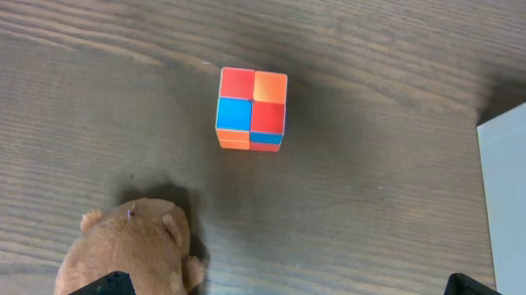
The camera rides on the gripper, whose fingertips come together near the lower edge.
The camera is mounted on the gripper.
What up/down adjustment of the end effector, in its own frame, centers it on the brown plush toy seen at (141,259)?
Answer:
down by 5.4 cm
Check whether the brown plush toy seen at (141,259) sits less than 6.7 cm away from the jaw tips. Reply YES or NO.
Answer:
NO
